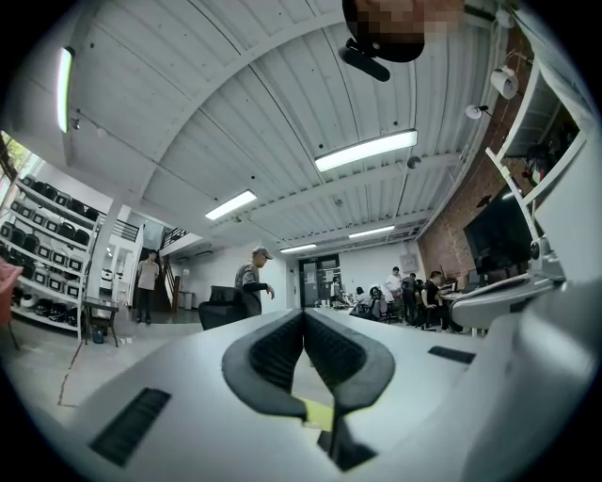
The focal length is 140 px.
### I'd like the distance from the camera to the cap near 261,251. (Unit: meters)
1.627 meters

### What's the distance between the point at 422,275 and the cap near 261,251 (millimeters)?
5227 millimeters

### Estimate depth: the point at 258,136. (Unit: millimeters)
1428 millimeters

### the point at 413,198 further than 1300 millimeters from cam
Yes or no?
Yes

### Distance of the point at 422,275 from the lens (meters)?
3.887 meters

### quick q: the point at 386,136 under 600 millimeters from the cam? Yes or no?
No

